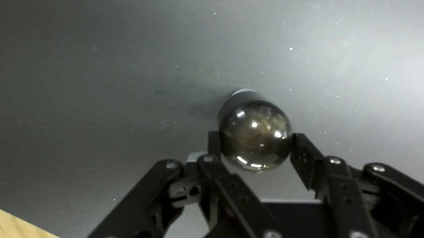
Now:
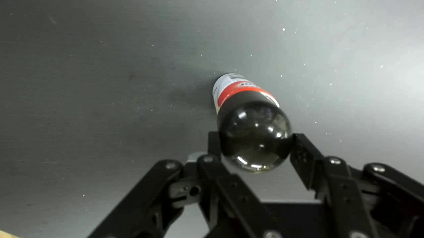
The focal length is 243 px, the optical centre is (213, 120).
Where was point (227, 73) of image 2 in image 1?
[241, 89]
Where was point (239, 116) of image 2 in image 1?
moved
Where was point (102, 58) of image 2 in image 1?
[133, 78]
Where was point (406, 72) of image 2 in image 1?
[411, 83]
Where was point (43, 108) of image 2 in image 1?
[83, 122]
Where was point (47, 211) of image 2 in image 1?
[83, 213]
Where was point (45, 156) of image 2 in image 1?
[83, 164]
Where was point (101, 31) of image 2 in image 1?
[132, 55]
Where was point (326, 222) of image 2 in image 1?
on the gripper
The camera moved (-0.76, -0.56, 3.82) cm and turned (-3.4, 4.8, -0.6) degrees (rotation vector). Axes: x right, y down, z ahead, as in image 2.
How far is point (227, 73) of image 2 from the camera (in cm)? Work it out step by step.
In image 1: (241, 89)
Lens distortion: small
Without the rotation = (241, 89) rotated by (3.4, -4.8, 0.6) degrees = (221, 75)
Parallax in x = 221 - 227 = -6 px, too small to triangulate
Estimated depth ~ 33.4 cm
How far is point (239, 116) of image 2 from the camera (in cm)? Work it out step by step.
In image 1: it moved, so can't triangulate
Estimated depth ~ 15.8 cm
